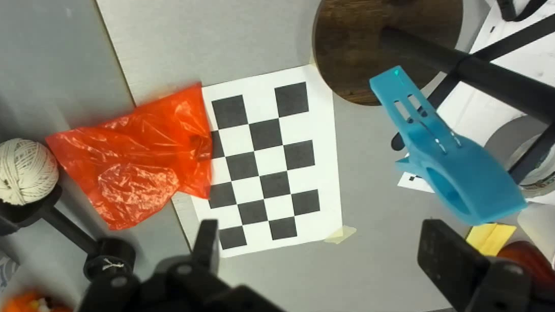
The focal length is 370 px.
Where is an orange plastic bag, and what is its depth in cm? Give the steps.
Pixel: (143, 158)
Opposite edges: (78, 185), (211, 138)
Span in the image = sqrt((211 - 78)**2 + (185 - 138)**2) = 141 px
Physical span ~ 18.3 cm
Depth = focal length * physical span / span in the image = 370 * 18.3 / 141 = 48.0 cm
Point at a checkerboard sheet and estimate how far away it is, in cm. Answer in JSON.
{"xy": [269, 167], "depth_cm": 52.2}
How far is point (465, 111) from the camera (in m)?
0.492
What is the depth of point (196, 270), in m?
0.116
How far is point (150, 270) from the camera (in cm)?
59.7
